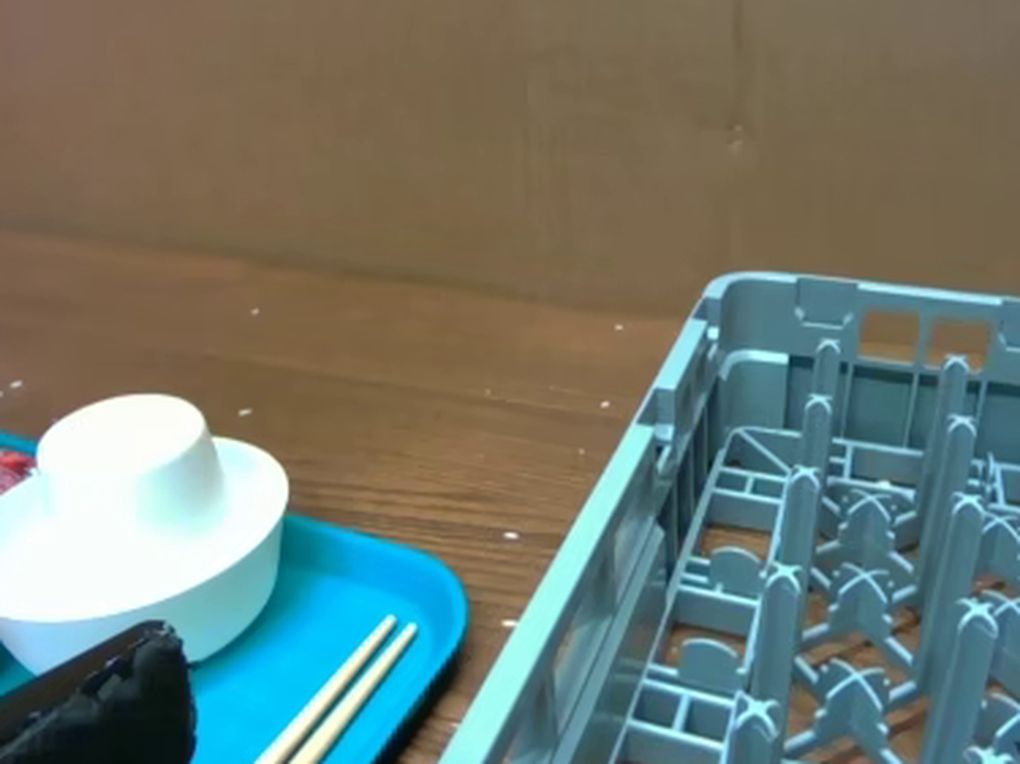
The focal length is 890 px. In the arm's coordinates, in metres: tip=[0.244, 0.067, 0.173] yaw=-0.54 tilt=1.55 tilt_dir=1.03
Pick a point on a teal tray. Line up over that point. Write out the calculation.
Teal tray: pixel (357, 580)
Spot straight below the gripper: below the picture
Offset right in the picture ≈ -0.109 m
Offset up in the picture ≈ 0.231 m
Picture right, in the arm's axes = (cos(yaw), sin(yaw)) = (cos(-0.54), sin(-0.54)) = (0.858, -0.514)
Picture up, in the arm's axes = (-sin(yaw), cos(yaw)) = (0.514, 0.858)
Move = offset right × picture right + offset up × picture up = -0.109 × (0.858, -0.514) + 0.231 × (0.514, 0.858) = (0.025, 0.254) m
Goal = tip + move = (0.244, 0.067) + (0.025, 0.254) = (0.269, 0.321) m
Distance to move = √(0.025² + 0.254²) = 0.255 m
Lined up already (within 0.02 m)? 0.255 ≥ 0.02, so no
